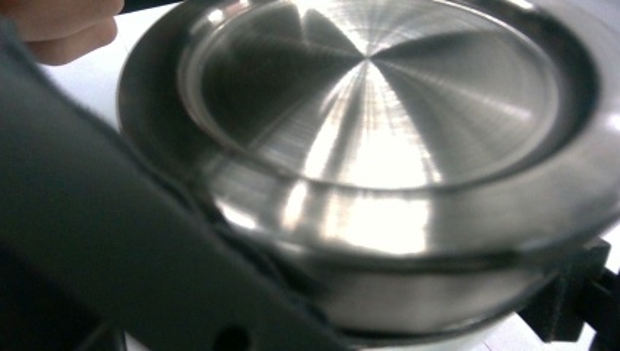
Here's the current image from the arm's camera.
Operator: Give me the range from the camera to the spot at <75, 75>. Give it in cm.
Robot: Looks like 30.0 cm.
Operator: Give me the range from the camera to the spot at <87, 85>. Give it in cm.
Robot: Looks like 29.1 cm.
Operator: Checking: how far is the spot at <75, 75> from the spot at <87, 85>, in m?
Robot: I get 0.023 m.
